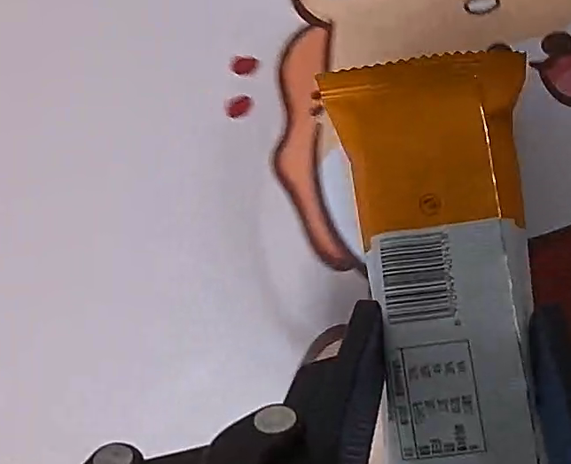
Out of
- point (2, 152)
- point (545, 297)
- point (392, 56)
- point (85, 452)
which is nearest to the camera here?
point (545, 297)

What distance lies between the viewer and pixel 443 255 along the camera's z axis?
4.40 inches

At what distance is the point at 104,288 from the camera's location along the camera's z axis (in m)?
0.192

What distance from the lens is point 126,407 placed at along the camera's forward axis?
185mm

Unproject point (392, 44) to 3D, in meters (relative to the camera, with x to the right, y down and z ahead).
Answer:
(0.033, -0.061, 0.168)

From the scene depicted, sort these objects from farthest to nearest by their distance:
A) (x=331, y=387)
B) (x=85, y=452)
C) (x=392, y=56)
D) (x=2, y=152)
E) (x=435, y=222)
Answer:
(x=2, y=152) → (x=85, y=452) → (x=392, y=56) → (x=435, y=222) → (x=331, y=387)

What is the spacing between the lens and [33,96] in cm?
21.7

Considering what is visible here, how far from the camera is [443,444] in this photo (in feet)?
0.329

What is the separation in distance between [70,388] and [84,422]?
0.014 metres

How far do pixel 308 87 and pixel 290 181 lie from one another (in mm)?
32

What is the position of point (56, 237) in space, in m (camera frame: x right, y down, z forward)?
(-0.092, 0.004, 0.203)

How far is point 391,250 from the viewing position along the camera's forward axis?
4.61 inches

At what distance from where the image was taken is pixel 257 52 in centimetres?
18.3

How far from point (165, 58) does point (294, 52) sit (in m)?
0.052

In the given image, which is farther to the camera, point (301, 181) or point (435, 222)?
point (301, 181)

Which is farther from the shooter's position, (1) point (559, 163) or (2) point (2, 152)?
(2) point (2, 152)

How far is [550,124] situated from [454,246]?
68 millimetres

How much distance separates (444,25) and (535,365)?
0.116 m

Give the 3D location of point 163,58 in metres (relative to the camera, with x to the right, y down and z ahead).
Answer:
(-0.049, -0.062, 0.196)

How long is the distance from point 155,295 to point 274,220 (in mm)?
50

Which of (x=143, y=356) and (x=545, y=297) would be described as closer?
(x=545, y=297)

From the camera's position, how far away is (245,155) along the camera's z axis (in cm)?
17.9

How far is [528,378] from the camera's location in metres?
0.098
